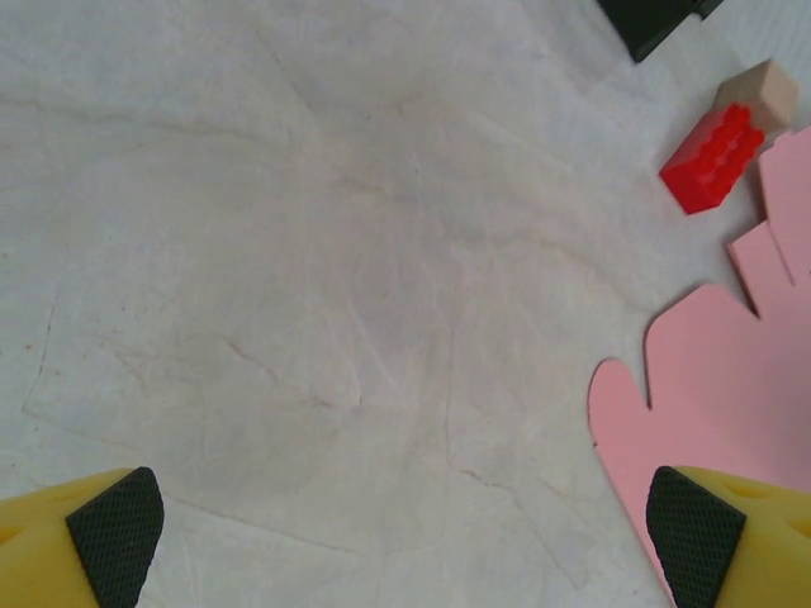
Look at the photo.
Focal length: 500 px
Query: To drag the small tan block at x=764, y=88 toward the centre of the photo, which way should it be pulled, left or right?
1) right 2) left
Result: 2)
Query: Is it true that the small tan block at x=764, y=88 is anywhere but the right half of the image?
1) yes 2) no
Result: 2)
